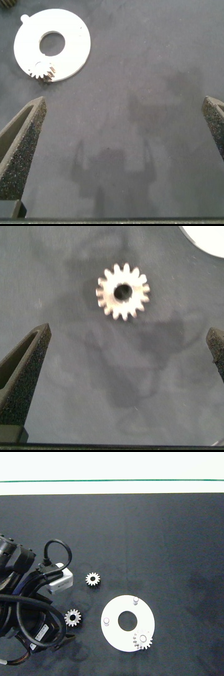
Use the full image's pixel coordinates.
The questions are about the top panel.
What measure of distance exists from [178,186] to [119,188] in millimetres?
93

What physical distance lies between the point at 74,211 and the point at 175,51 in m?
0.315

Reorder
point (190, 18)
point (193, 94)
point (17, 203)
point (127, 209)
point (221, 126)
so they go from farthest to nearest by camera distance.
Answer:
point (190, 18)
point (193, 94)
point (127, 209)
point (221, 126)
point (17, 203)

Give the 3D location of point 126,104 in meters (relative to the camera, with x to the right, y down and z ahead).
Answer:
(0.024, -0.013, 0.343)

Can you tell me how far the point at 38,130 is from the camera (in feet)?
0.370

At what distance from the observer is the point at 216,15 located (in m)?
0.366

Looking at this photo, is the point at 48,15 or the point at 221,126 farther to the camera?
the point at 48,15

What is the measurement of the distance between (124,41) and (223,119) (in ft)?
0.959

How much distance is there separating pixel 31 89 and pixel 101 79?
0.125m

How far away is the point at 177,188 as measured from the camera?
12.55 inches

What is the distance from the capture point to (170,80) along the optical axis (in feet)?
1.141

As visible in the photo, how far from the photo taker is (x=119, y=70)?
0.353 metres

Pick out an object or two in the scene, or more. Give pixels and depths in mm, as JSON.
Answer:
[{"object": "disc", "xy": [73, 48], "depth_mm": 354}]

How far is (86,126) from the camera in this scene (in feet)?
1.110

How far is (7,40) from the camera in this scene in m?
0.369

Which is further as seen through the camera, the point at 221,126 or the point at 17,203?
the point at 221,126

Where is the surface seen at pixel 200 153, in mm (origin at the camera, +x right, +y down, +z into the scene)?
(142, 66, 327)

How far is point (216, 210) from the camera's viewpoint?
1.024 ft
